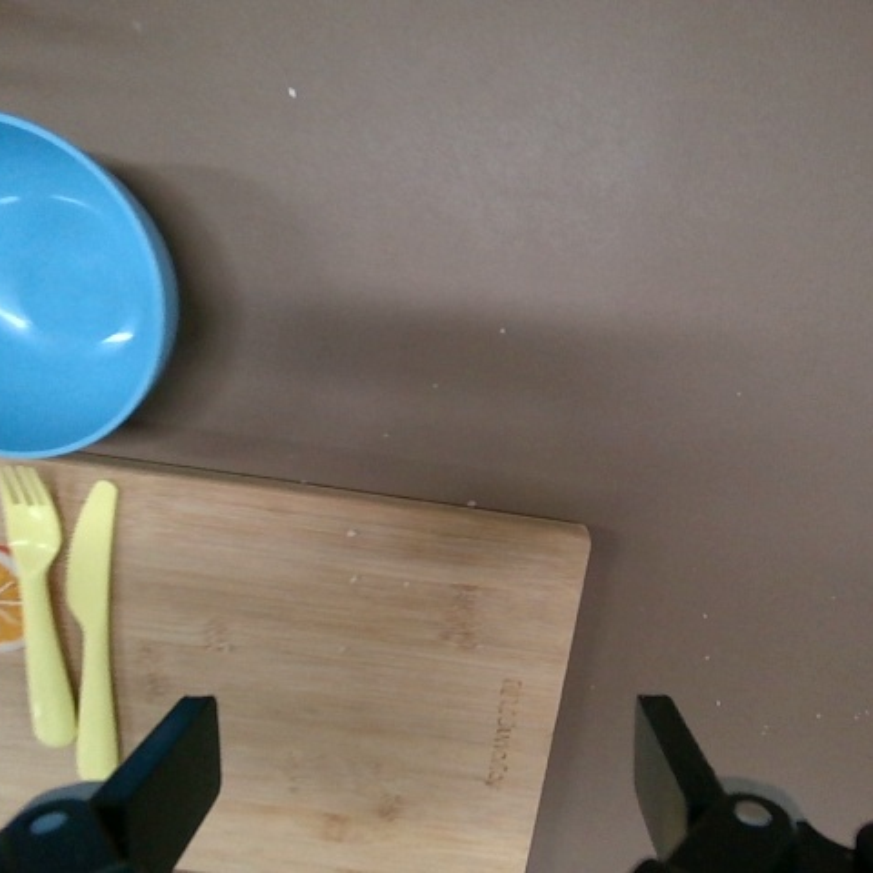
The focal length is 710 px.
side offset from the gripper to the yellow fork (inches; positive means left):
8.1
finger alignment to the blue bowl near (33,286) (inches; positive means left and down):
7.4, -4.7
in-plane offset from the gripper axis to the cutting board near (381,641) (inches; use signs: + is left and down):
1.4, 2.1
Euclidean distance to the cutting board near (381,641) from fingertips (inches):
7.9
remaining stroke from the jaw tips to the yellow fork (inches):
6.9
